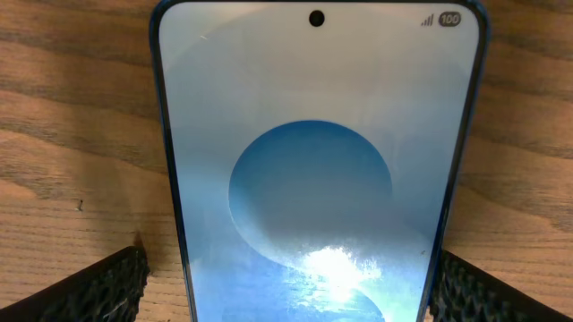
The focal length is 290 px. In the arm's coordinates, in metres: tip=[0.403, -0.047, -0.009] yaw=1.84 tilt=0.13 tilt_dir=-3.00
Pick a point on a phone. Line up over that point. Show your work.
Phone: pixel (317, 90)
Spot straight below the gripper: (285, 263)
Error right in the picture ≈ 0.007 m
Error up in the picture ≈ 0.056 m
Picture right, in the arm's axes = (cos(yaw), sin(yaw)) = (cos(1.84), sin(1.84)) = (-0.266, 0.964)
Picture up, in the arm's axes = (-sin(yaw), cos(yaw)) = (-0.964, -0.266)
Move = error right · picture right + error up · picture up = 0.007 · (-0.266, 0.964) + 0.056 · (-0.964, -0.266) = (-0.056, -0.008) m
Goal = tip + move = (0.403, -0.047) + (-0.056, -0.008) = (0.347, -0.055) m
Distance to move = √((-0.056)² + (-0.008)²) = 0.057 m
Lined up before moving (within 0.02 m)? 0.057 ≥ 0.02, so no
